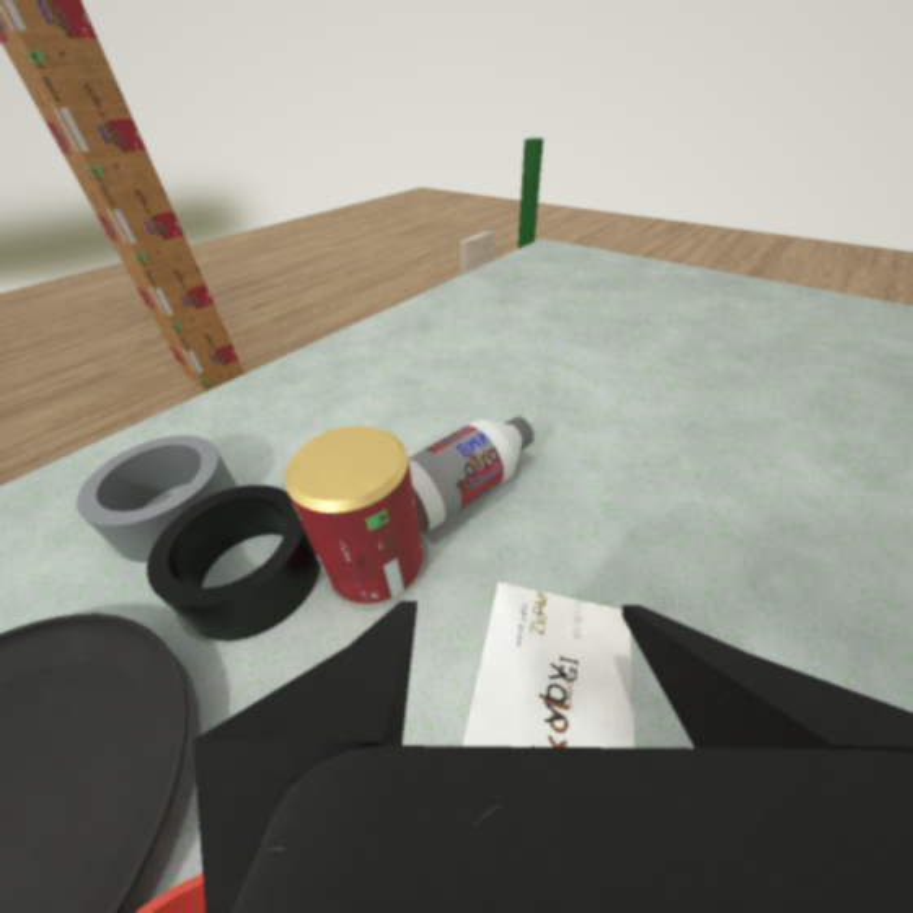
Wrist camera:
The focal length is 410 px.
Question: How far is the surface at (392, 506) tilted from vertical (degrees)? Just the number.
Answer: 0

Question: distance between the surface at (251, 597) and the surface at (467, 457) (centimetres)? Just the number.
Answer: 18

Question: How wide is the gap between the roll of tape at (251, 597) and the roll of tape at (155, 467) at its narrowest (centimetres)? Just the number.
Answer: 1

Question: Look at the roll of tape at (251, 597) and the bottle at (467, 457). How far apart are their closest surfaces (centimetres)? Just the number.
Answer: 7

